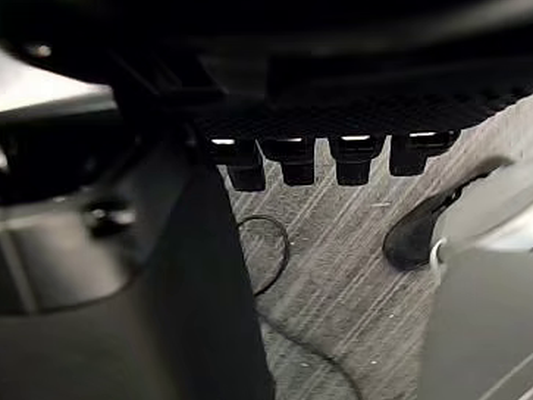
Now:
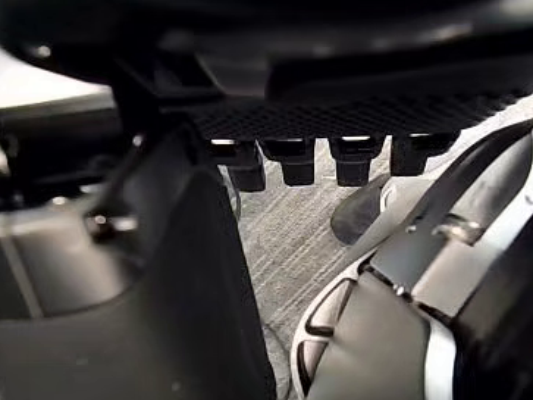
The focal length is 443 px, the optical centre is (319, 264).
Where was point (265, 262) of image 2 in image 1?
[320, 297]
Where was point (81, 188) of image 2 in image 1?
on the gripper
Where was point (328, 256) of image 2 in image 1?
[384, 284]
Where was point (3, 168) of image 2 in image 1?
on the gripper
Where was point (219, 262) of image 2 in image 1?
on the gripper
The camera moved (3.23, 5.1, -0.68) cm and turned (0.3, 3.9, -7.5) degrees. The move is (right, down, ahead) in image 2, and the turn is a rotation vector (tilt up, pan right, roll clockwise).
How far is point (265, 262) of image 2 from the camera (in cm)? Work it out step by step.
Match in image 1: (320, 297)
Lens distortion: small
Corrected for the turn = (320, 297) rotated by (-0.3, -3.9, 7.5) degrees = (285, 297)
Parallax in y = 297 - 262 = 35 px
Pixels from centre = 297 - 264 = 33 px
Depth = (focal length * move down - pixels from centre * move ahead) / parallax = (443 * 5.1 - 33 * (-0.68)) / 35 = (2259.3 - (-22.44)) / 35 = 2281.74 / 35 = 65.2 cm
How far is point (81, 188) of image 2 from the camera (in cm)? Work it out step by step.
Match in image 1: it moves with the camera, so can't triangulate
Depth ~ 5.1 cm
